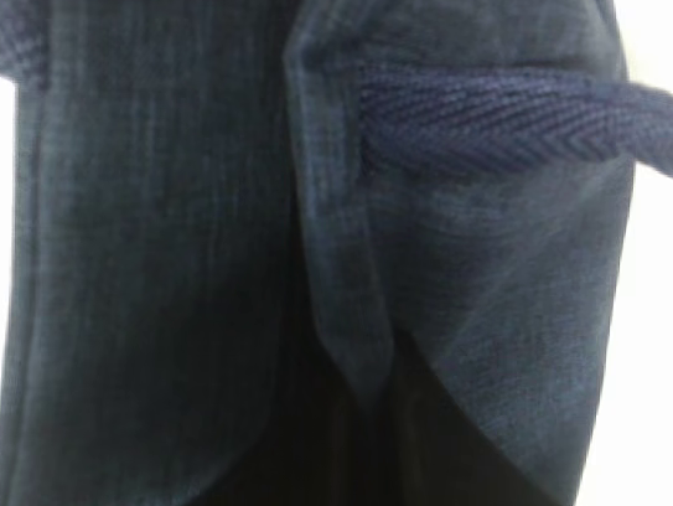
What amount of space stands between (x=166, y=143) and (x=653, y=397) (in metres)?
0.228

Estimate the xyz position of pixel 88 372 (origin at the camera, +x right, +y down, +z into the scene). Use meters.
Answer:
(-0.043, 0.021, 0.111)

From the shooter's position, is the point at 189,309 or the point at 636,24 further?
the point at 636,24

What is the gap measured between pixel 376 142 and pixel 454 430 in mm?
60

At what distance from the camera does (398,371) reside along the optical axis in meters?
0.100

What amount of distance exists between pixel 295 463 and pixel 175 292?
0.049 m

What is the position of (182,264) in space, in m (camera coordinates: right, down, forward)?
(-0.028, 0.002, 0.115)

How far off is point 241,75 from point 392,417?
6.6 cm

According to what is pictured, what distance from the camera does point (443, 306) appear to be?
13.9 cm

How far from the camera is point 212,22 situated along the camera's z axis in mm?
109

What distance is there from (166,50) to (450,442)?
79 mm

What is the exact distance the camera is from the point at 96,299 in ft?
0.357

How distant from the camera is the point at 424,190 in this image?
127 mm

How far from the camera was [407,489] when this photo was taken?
0.071 meters

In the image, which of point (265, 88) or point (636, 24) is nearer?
point (265, 88)

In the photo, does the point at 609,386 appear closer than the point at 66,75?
No

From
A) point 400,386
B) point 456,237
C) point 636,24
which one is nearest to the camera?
point 400,386

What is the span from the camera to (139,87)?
0.105 meters

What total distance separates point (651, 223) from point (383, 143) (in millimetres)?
148

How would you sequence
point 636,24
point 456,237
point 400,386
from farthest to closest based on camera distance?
point 636,24 → point 456,237 → point 400,386

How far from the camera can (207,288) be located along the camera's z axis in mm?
118

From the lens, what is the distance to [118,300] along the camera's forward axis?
0.362ft

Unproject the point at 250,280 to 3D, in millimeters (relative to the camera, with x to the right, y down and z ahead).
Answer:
(-17, 5, 122)
